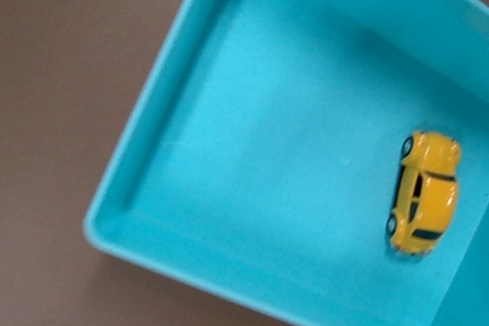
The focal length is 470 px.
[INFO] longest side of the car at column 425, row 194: 4.2 inches
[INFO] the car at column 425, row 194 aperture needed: 2.0 inches
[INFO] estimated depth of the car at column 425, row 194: 15.2 inches
